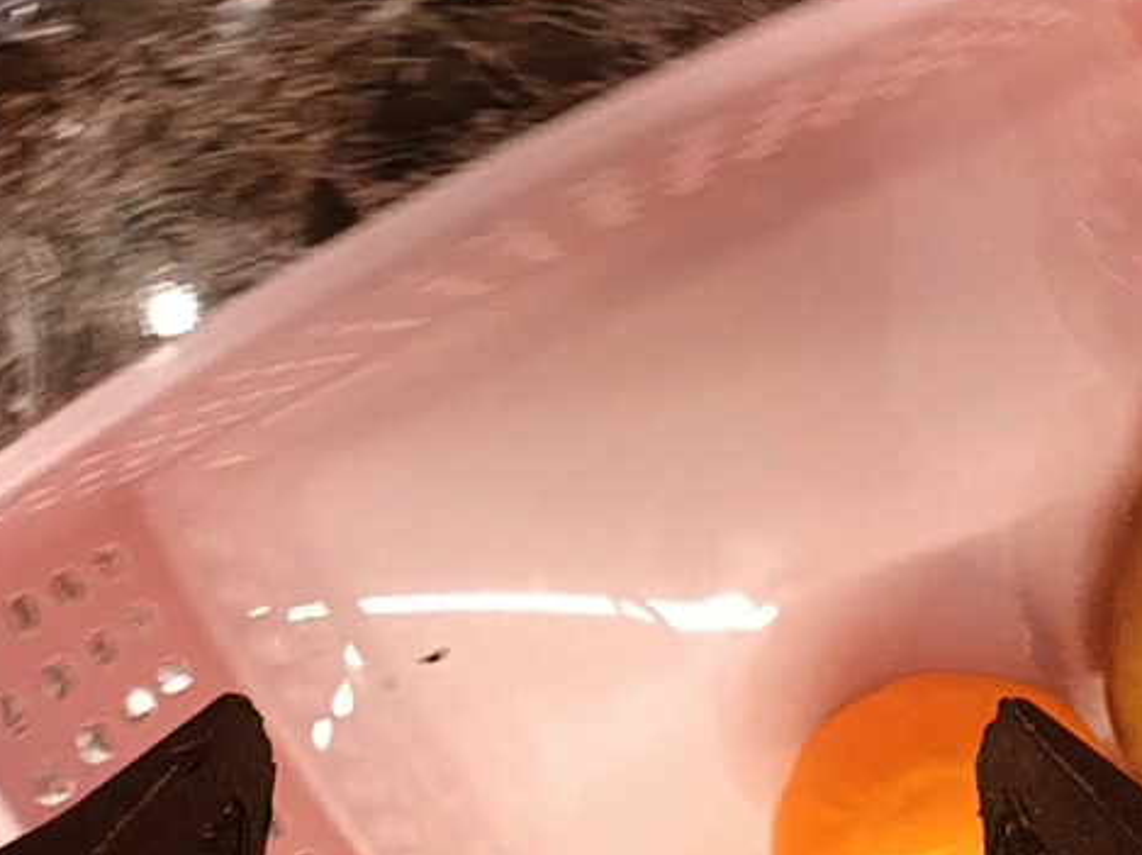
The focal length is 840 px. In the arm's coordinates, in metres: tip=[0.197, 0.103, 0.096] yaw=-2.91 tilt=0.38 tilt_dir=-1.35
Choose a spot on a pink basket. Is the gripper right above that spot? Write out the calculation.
Pink basket: pixel (729, 412)
Where the gripper would land: (626, 548)
Offset right in the picture ≈ 0.021 m
Offset up in the picture ≈ 0.030 m
Picture right, in the arm's axes = (cos(yaw), sin(yaw)) = (cos(-2.91), sin(-2.91)) = (-0.973, -0.230)
Picture up, in the arm's axes = (-sin(yaw), cos(yaw)) = (0.230, -0.973)
Move = offset right × picture right + offset up × picture up = 0.021 × (-0.973, -0.230) + 0.030 × (0.230, -0.973) = (-0.014, -0.034) m
Target = tip + move = (0.197, 0.103) + (-0.014, -0.034) = (0.183, 0.069) m
Length of the move = √((-0.014)² + (-0.034)²) = 0.037 m
Lined up (within 0.02 m)? 0.037 ≥ 0.02, so no
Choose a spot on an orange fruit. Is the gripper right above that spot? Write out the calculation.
Orange fruit: pixel (880, 809)
Where the gripper would land: (626, 548)
Offset right in the picture ≈ 0.048 m
Offset up in the picture ≈ -0.041 m
Picture right, in the arm's axes = (cos(yaw), sin(yaw)) = (cos(-2.91), sin(-2.91)) = (-0.973, -0.230)
Picture up, in the arm's axes = (-sin(yaw), cos(yaw)) = (0.230, -0.973)
Move = offset right × picture right + offset up × picture up = 0.048 × (-0.973, -0.230) + (-0.041) × (0.230, -0.973) = (-0.056, 0.029) m
Target = tip + move = (0.197, 0.103) + (-0.056, 0.029) = (0.141, 0.132) m
Length of the move = √((-0.056)² + 0.029²) = 0.063 m
Lined up (within 0.02 m)? 0.063 ≥ 0.02, so no
